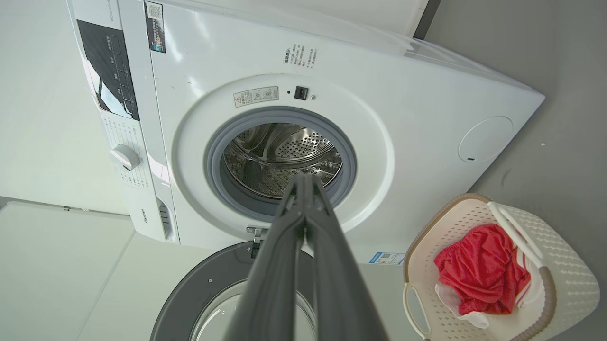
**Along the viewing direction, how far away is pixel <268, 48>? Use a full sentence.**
Looking through the camera, pixel <268, 48> is about 35.3 centimetres away.

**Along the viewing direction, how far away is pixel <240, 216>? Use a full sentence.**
Looking through the camera, pixel <240, 216> is about 62.8 centimetres away.

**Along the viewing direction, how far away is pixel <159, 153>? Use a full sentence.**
Looking through the camera, pixel <159, 153> is about 47.7 centimetres away.

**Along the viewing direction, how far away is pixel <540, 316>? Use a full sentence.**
Looking through the camera, pixel <540, 316> is about 28.6 centimetres away.

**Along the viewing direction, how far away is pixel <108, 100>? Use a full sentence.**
Looking through the camera, pixel <108, 100> is about 41.4 centimetres away.

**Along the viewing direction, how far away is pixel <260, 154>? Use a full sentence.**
Looking through the camera, pixel <260, 154> is about 96.7 centimetres away.

